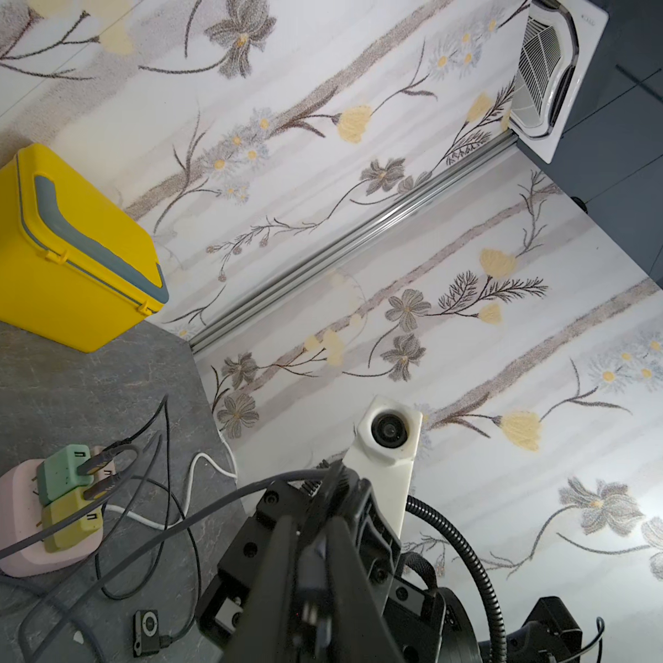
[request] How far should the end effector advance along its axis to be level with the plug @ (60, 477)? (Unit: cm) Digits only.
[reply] 20.4
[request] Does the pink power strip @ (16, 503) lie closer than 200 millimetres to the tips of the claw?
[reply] Nope
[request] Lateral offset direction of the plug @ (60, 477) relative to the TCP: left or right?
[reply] left
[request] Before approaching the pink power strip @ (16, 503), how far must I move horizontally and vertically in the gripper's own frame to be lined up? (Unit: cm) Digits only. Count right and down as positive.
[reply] -27.7, 21.0
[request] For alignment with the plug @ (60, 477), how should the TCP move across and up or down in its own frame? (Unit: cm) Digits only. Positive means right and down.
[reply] -24.6, 20.4
